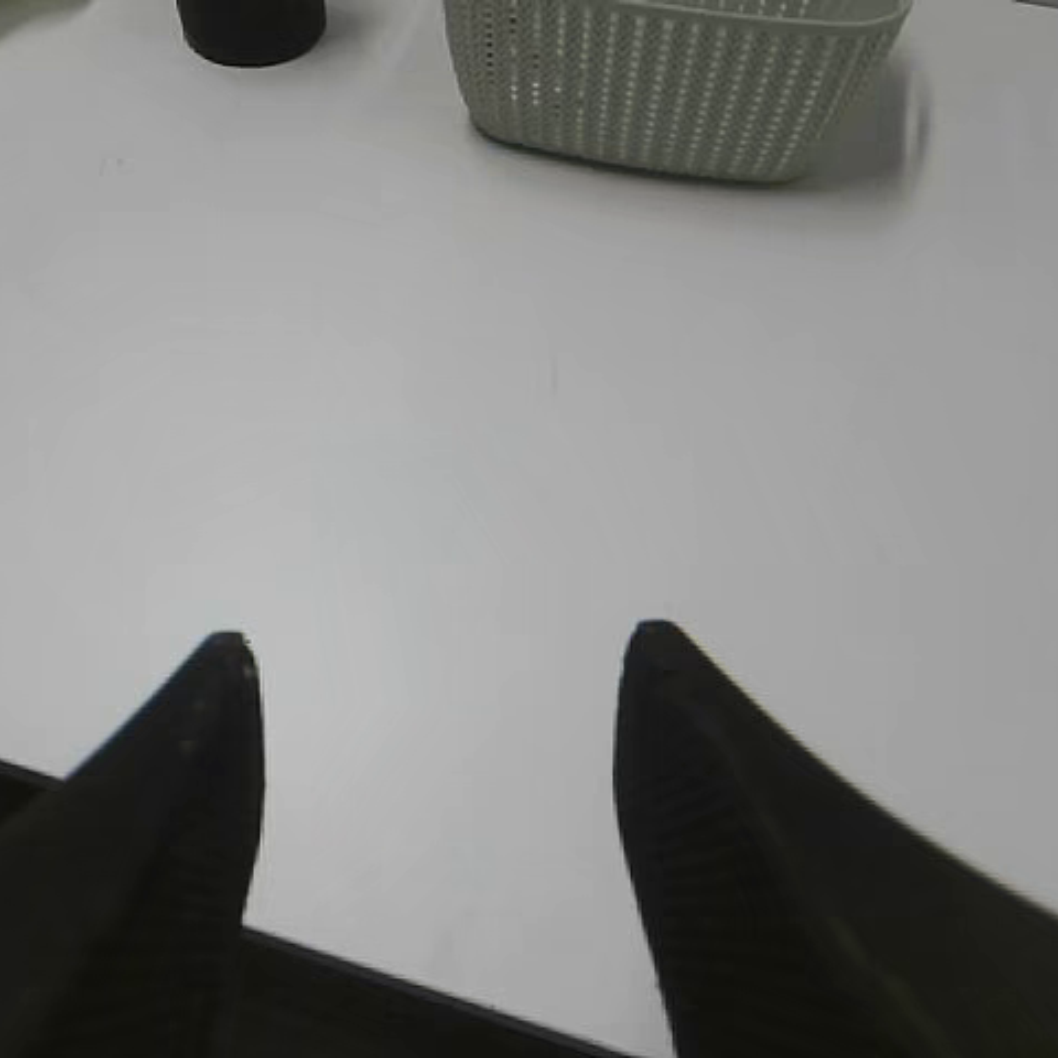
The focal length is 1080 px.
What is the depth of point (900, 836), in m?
0.08
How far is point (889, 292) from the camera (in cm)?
47.3
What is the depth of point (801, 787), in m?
0.09
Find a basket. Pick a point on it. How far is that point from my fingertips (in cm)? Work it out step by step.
Where the fingertips would meet: pixel (446, 715), depth ≈ 12.1 cm
Basket: pixel (673, 84), depth ≈ 46.7 cm
Ahead = object depth - fingertip depth = 46.7 - 12.1 = 34.6 cm
Right of the fingertips ≈ 9.4 cm
Down from the fingertips ≈ -19.9 cm
Distance = √(ahead² + right² + down²) = √(34.6² + 9.4² + (-19.9)²) = 41.0 cm
